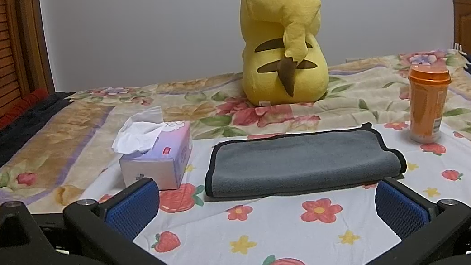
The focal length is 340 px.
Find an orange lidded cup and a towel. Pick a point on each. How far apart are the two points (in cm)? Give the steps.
Orange lidded cup: at (428, 104), depth ≈ 55.6 cm
Towel: at (303, 166), depth ≈ 51.0 cm
Gap across the image ≈ 25.0 cm
Depth gap = 55.6 - 51.0 = 4.6 cm
Total distance = sqrt(gap across the image^2 + depth gap^2) = sqrt(25.0^2 + 4.6^2) = 25.4 cm
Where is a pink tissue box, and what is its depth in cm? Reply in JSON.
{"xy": [158, 156], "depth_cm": 48.0}
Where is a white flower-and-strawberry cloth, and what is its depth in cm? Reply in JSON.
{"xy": [312, 238], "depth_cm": 37.5}
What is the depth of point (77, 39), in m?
1.738
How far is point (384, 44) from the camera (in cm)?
193.8
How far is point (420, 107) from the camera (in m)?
0.570
